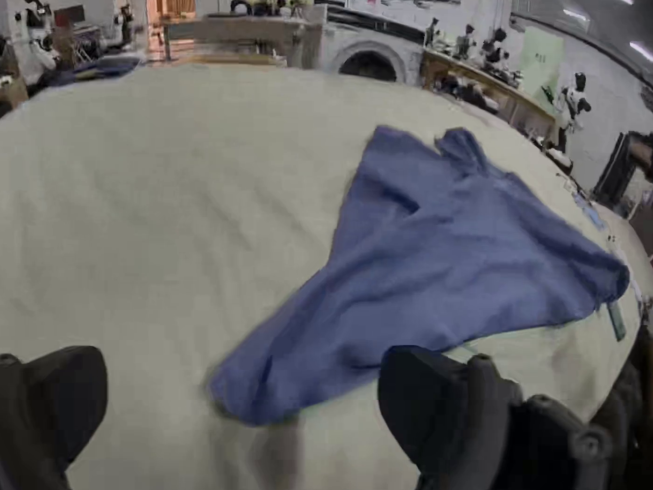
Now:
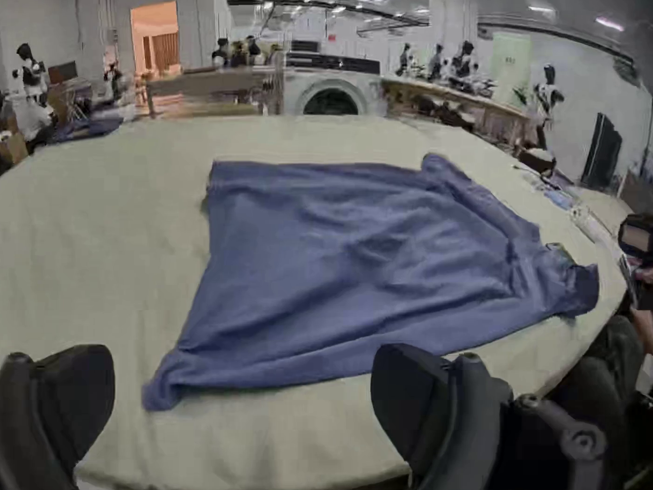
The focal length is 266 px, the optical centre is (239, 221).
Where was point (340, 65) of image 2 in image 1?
[384, 28]
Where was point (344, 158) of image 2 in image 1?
[419, 135]
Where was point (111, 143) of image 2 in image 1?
[121, 89]
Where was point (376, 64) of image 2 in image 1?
[421, 34]
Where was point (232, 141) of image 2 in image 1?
[281, 94]
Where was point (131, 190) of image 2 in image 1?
[158, 149]
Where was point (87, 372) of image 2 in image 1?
on the gripper
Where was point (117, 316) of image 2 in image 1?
[168, 394]
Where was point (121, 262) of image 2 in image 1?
[157, 282]
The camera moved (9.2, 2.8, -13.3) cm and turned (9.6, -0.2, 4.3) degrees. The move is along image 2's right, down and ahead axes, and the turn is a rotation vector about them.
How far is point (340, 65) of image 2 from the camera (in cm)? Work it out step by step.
In image 1: (384, 28)
Lens distortion: too large to triangulate
Depth ≈ 124.1 cm
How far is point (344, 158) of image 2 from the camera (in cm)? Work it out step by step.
In image 1: (419, 135)
Lens distortion: too large to triangulate
Depth ≈ 57.6 cm
